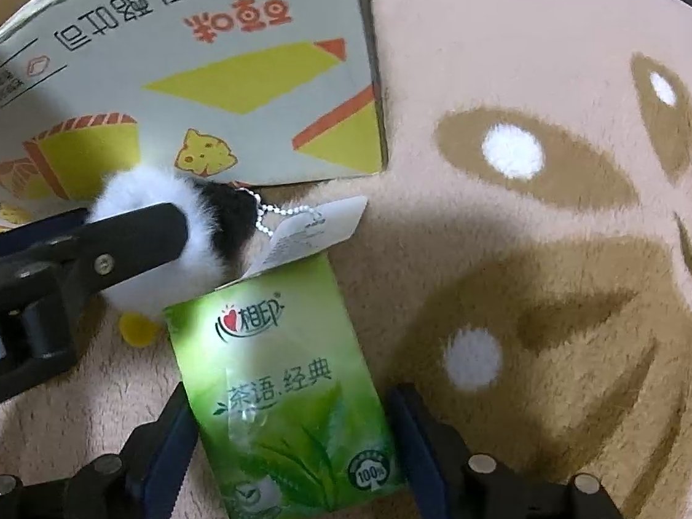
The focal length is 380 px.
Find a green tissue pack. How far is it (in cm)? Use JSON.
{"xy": [290, 395], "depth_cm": 9.9}
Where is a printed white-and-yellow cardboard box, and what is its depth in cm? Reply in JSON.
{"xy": [198, 69], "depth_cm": 8.8}
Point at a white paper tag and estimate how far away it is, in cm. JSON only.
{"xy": [309, 238], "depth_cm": 12.8}
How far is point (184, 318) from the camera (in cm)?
10.7
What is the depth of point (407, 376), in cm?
12.0
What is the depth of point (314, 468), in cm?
9.4
